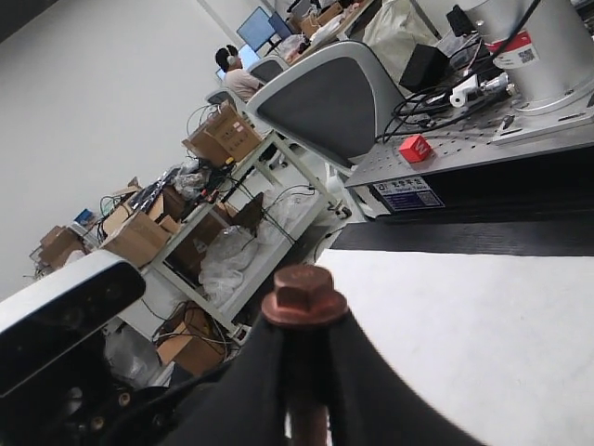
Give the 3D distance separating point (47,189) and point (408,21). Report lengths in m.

2.94 meters

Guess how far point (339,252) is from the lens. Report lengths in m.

0.78 meters

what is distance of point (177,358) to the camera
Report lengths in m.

2.30 meters

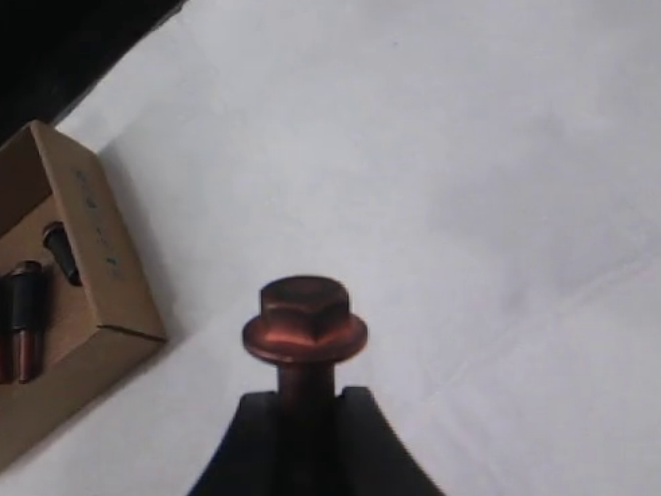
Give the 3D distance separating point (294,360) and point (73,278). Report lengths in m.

0.32 meters

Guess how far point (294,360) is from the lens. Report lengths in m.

0.10 meters

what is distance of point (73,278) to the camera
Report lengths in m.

0.38 meters

